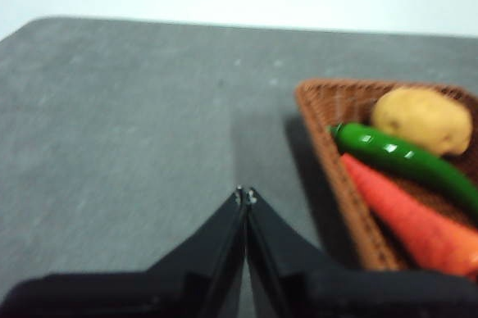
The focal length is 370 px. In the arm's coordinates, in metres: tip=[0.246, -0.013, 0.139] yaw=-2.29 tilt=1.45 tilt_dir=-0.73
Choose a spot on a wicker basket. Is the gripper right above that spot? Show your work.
Wicker basket: pixel (327, 102)
Going straight down, the gripper lands: below the picture
Offset right in the picture ≈ 0.094 m
Offset up in the picture ≈ 0.268 m
Picture right, in the arm's axes = (cos(yaw), sin(yaw)) = (cos(-2.29), sin(-2.29)) = (-0.659, -0.752)
Picture up, in the arm's axes = (-sin(yaw), cos(yaw)) = (0.752, -0.659)
Move = offset right × picture right + offset up × picture up = 0.094 × (-0.659, -0.752) + 0.268 × (0.752, -0.659) = (0.140, -0.247) m
Target = tip + move = (0.246, -0.013) + (0.140, -0.247) = (0.386, -0.260) m
Distance to move = √(0.140² + (-0.247)²) = 0.284 m
Lined up (within 0.02 m)? 0.284 ≥ 0.02, so no
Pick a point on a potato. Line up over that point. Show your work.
Potato: pixel (418, 115)
Going straight down, the gripper lands: below the picture
Offset right in the picture ≈ 0.164 m
Offset up in the picture ≈ 0.214 m
Picture right, in the arm's axes = (cos(yaw), sin(yaw)) = (cos(-2.29), sin(-2.29)) = (-0.659, -0.752)
Picture up, in the arm's axes = (-sin(yaw), cos(yaw)) = (0.752, -0.659)
Move = offset right × picture right + offset up × picture up = 0.164 × (-0.659, -0.752) + 0.214 × (0.752, -0.659) = (0.053, -0.264) m
Target = tip + move = (0.246, -0.013) + (0.053, -0.264) = (0.299, -0.277) m
Distance to move = √(0.053² + (-0.264)²) = 0.269 m
Lined up before the move (within 0.02 m)? 0.269 ≥ 0.02, so no
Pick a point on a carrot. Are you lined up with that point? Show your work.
Carrot: pixel (442, 245)
Going straight down, the gripper lands: below the picture
Offset right in the picture ≈ 0.130 m
Offset up in the picture ≈ 0.078 m
Picture right, in the arm's axes = (cos(yaw), sin(yaw)) = (cos(-2.29), sin(-2.29)) = (-0.659, -0.752)
Picture up, in the arm's axes = (-sin(yaw), cos(yaw)) = (0.752, -0.659)
Move = offset right × picture right + offset up × picture up = 0.130 × (-0.659, -0.752) + 0.078 × (0.752, -0.659) = (-0.027, -0.149) m
Target = tip + move = (0.246, -0.013) + (-0.027, -0.149) = (0.219, -0.162) m
Distance to move = √((-0.027)² + (-0.149)²) = 0.151 m
Lined up (within 0.02 m)? 0.151 ≥ 0.02, so no
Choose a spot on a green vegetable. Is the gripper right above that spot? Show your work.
Green vegetable: pixel (385, 152)
Going straight down, the gripper lands: below the picture
Offset right in the picture ≈ 0.132 m
Offset up in the picture ≈ 0.188 m
Picture right, in the arm's axes = (cos(yaw), sin(yaw)) = (cos(-2.29), sin(-2.29)) = (-0.659, -0.752)
Picture up, in the arm's axes = (-sin(yaw), cos(yaw)) = (0.752, -0.659)
Move = offset right × picture right + offset up × picture up = 0.132 × (-0.659, -0.752) + 0.188 × (0.752, -0.659) = (0.054, -0.223) m
Target = tip + move = (0.246, -0.013) + (0.054, -0.223) = (0.300, -0.236) m
Distance to move = √(0.054² + (-0.223)²) = 0.229 m
Lined up (within 0.02 m)? 0.229 ≥ 0.02, so no
